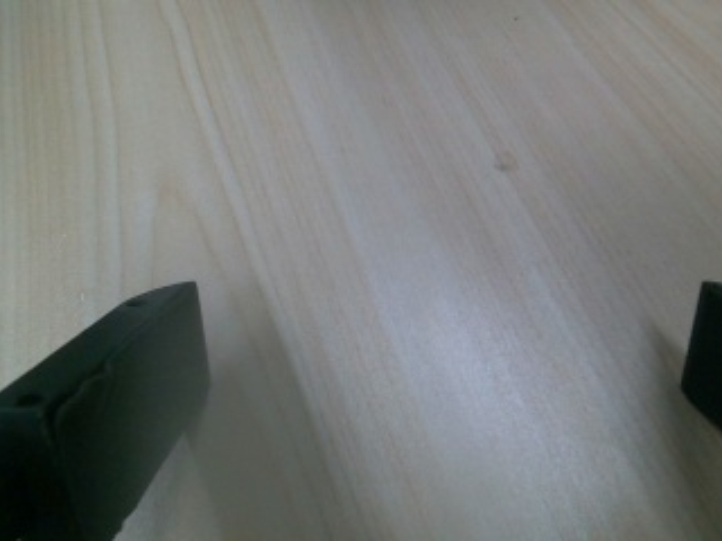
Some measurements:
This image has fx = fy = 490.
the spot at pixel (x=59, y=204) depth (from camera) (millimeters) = 121
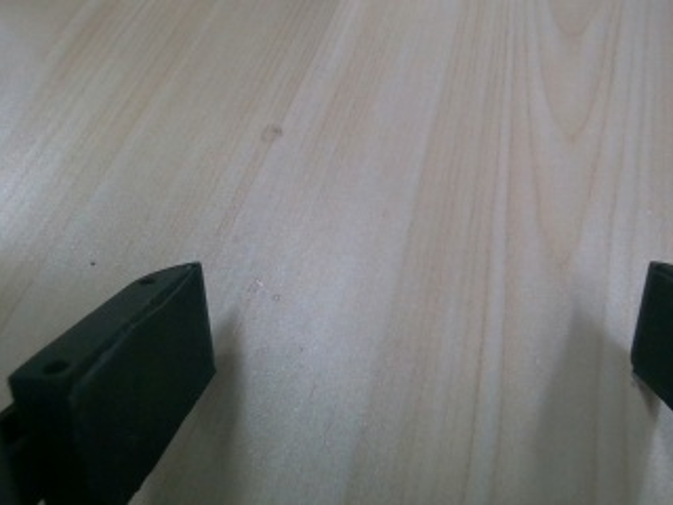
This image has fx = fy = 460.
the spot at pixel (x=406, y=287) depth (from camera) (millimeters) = 104
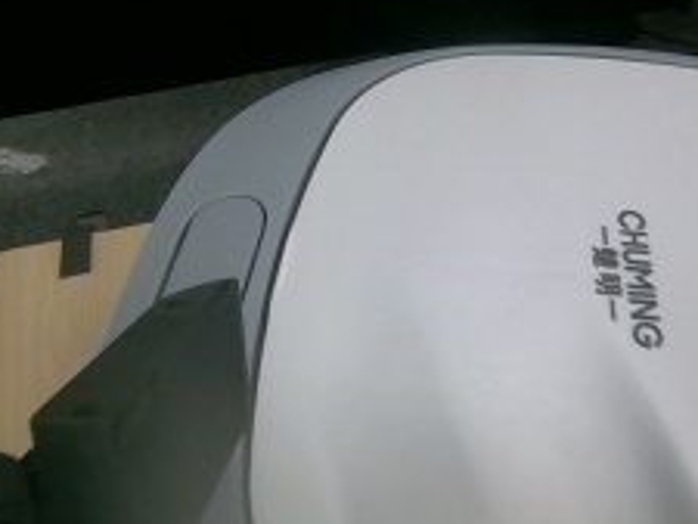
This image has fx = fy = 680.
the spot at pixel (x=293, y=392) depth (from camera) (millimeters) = 132
